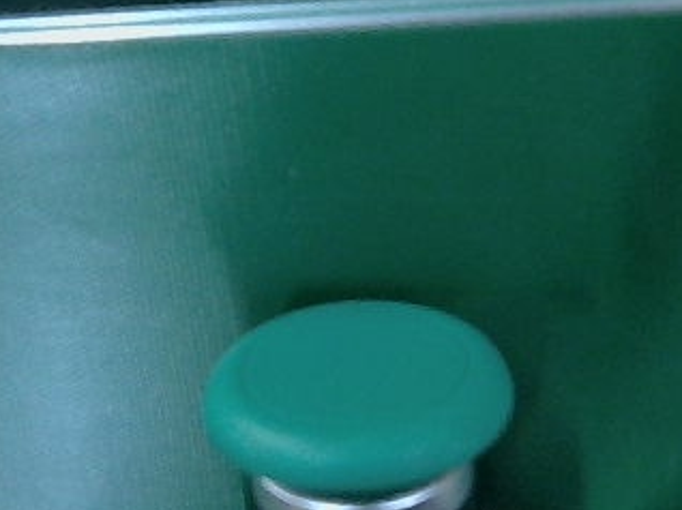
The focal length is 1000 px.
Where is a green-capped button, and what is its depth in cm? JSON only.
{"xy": [352, 399], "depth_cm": 11.8}
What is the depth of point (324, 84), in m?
0.127
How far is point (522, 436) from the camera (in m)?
0.144
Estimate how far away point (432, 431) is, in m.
0.114
